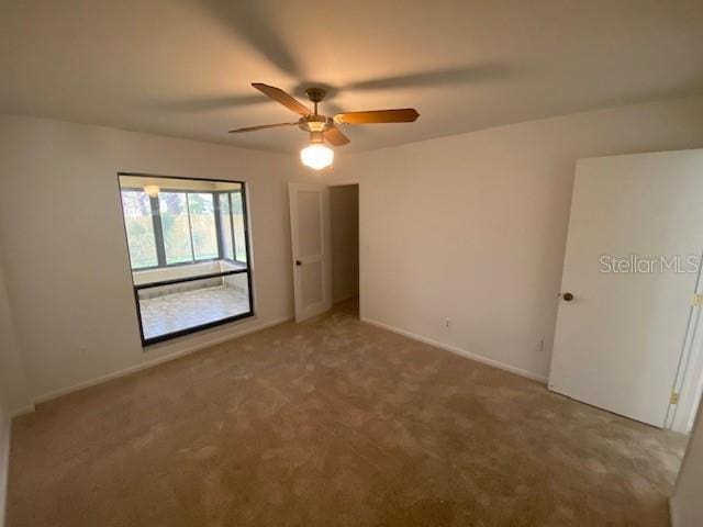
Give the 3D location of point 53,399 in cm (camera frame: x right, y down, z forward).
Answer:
(-264, 120, 256)

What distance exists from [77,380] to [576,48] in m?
4.41

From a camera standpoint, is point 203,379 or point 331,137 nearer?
point 331,137

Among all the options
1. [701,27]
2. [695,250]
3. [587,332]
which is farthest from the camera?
[587,332]

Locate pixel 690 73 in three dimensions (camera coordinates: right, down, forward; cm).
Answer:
(192, -108, 163)

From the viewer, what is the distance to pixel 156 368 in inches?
121

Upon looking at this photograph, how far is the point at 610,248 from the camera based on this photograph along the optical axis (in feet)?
7.27

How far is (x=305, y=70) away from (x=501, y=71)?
43.1 inches

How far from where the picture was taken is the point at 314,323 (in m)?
4.20

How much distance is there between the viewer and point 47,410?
242 cm

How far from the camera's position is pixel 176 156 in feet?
9.98

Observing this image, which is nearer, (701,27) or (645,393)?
(701,27)

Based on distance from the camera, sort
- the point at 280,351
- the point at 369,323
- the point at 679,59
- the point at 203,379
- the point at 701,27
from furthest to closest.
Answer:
the point at 369,323 → the point at 280,351 → the point at 203,379 → the point at 679,59 → the point at 701,27

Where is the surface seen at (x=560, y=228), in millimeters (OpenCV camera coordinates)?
(1832, -303, 2525)

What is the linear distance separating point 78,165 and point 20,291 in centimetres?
115

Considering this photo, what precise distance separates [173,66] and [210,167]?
1898mm

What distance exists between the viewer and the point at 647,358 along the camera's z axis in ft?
7.17

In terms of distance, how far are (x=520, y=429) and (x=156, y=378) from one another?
10.8ft

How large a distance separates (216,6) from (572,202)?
263cm

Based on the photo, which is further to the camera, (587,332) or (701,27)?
(587,332)

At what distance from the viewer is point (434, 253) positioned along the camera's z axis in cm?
336

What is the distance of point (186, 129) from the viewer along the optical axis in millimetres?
2695

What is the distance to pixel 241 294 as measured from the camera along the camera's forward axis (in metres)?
5.25
